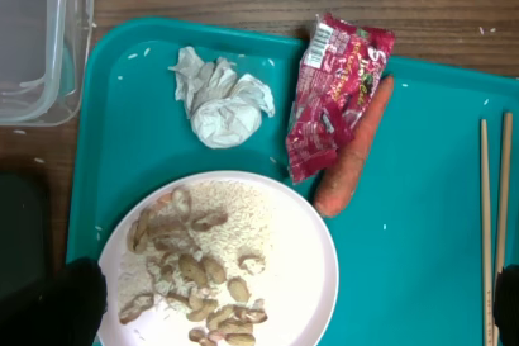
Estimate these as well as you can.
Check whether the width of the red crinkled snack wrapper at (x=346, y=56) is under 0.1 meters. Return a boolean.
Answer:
True
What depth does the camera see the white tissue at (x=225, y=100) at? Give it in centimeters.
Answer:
30 centimeters.
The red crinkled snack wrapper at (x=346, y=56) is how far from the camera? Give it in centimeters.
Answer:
32 centimeters.
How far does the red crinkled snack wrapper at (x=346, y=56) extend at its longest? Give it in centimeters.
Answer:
13 centimeters.
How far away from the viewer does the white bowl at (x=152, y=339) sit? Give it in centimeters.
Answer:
32 centimeters.
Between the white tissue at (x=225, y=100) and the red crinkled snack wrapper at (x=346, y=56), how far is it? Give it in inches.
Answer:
4 inches.
